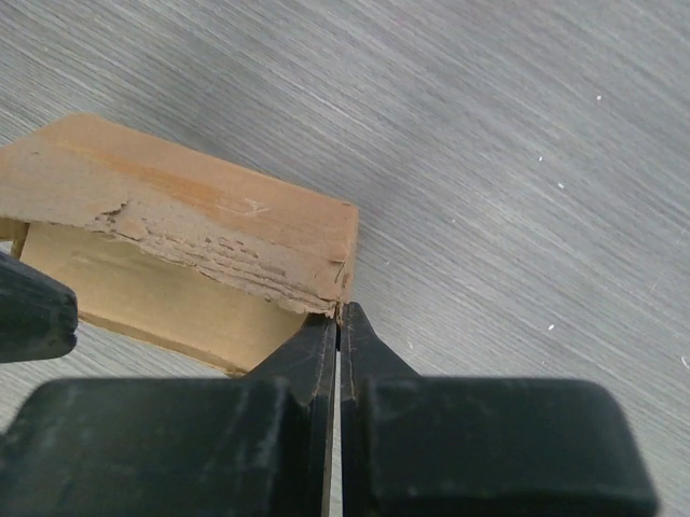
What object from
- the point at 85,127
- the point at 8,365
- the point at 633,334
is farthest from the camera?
the point at 633,334

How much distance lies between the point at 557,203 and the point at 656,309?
0.316 feet

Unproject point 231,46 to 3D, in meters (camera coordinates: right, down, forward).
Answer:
(-0.069, -0.127, 0.252)

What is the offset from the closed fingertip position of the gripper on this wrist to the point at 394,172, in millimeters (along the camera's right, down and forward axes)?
(32, -70, 110)

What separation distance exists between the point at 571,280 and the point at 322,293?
0.705ft

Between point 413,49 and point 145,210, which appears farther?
point 413,49

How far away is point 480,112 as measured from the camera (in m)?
0.265

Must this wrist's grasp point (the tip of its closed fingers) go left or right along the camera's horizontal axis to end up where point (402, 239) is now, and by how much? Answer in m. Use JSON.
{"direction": "right", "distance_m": 0.037}

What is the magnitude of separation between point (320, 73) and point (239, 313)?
0.569 ft

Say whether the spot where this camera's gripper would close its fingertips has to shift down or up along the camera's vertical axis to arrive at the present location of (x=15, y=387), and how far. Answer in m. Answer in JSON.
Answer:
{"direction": "down", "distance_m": 0.056}

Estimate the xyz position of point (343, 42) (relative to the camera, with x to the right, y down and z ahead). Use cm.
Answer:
(-0.2, -13.3, 25.8)

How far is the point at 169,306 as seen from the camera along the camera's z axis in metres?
0.144

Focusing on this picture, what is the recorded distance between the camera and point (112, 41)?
0.246m

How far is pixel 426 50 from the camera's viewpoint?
0.263 m

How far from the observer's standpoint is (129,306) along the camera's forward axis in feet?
0.478

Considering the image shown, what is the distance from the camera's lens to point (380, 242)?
0.258 m

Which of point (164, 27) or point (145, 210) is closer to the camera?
point (145, 210)

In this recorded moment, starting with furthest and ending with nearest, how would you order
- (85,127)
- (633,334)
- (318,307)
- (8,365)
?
(633,334), (8,365), (85,127), (318,307)

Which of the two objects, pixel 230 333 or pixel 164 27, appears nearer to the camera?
pixel 230 333

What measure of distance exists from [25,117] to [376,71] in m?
0.208

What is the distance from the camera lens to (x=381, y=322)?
0.257 m

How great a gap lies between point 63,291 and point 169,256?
1.17 inches

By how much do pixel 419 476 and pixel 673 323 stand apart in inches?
12.69

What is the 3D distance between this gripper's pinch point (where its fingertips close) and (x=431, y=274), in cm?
12.5

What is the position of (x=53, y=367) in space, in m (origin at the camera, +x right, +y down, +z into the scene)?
(-0.169, 0.063, 0.240)

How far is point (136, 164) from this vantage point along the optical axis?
133 mm

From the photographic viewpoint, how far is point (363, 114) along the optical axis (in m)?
0.259
